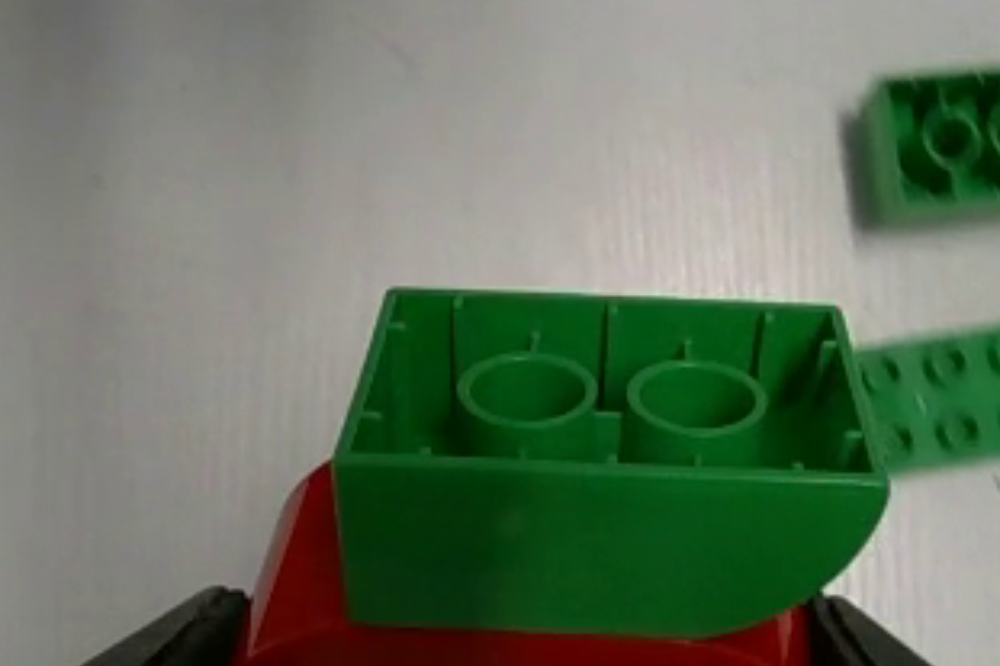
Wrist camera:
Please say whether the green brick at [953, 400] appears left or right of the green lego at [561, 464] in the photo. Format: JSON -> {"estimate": "right"}
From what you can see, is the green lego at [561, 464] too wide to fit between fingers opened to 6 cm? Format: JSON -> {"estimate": false}
